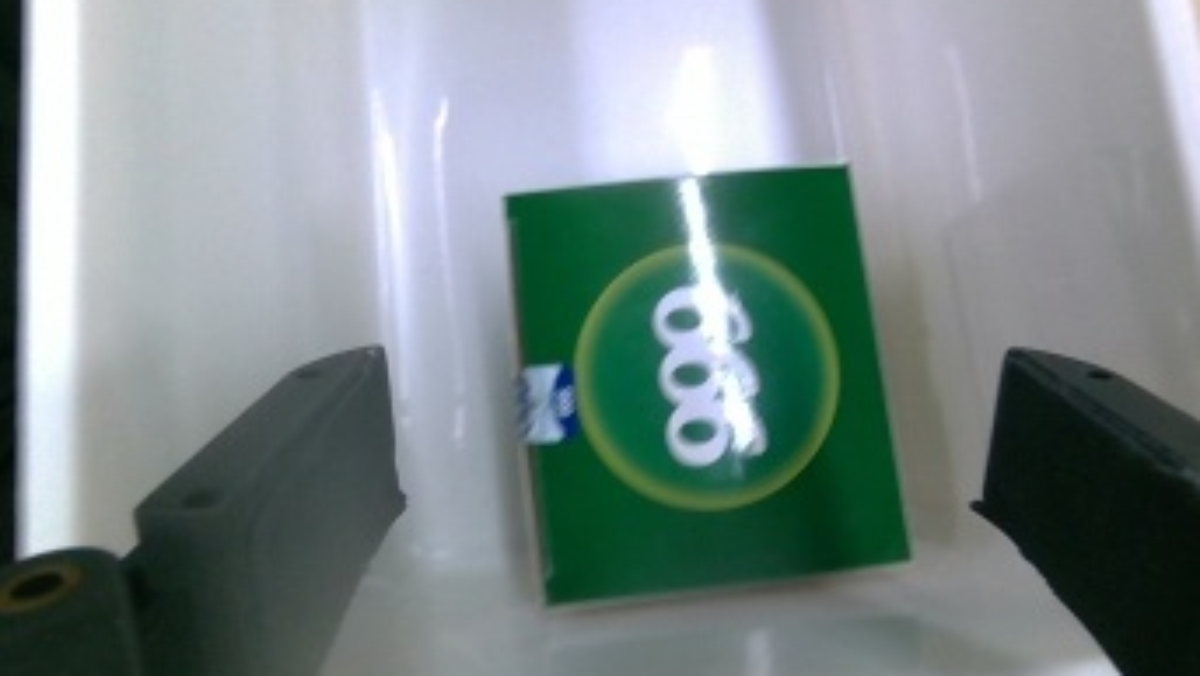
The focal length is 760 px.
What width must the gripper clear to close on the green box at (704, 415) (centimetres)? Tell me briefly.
The green box at (704, 415) measures 7.2 centimetres across.
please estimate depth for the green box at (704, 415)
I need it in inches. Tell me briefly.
The camera sees the green box at (704, 415) at a depth of 6.0 inches.
